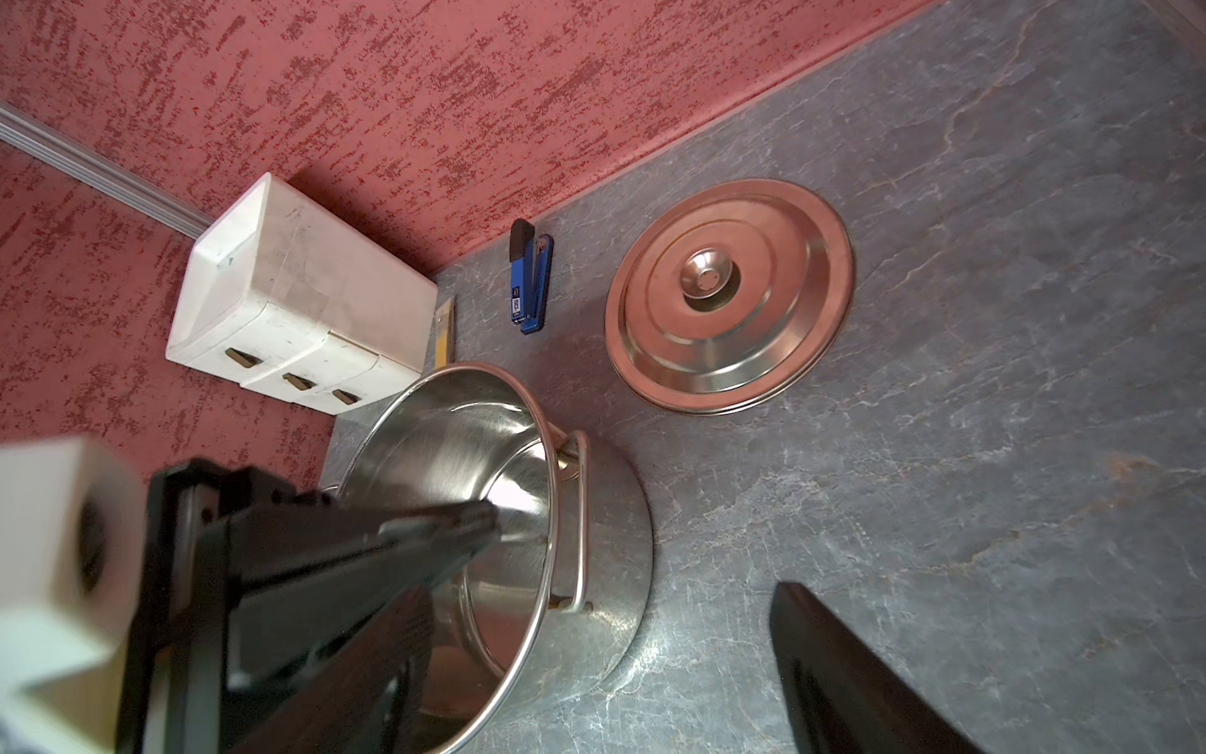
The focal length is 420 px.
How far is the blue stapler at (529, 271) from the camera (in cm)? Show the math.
Physical size ≈ 14.8 cm
Opposite edges: (525, 333), (532, 226)
Apparent size = sqrt((532 - 525)^2 + (333 - 226)^2) = 107 px
Distance from the camera = focal length * physical size / apparent size = 420 * 14.8 / 107 = 58.1 cm
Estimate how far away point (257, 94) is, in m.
0.547
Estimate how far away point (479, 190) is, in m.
0.682
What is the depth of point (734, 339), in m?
0.410
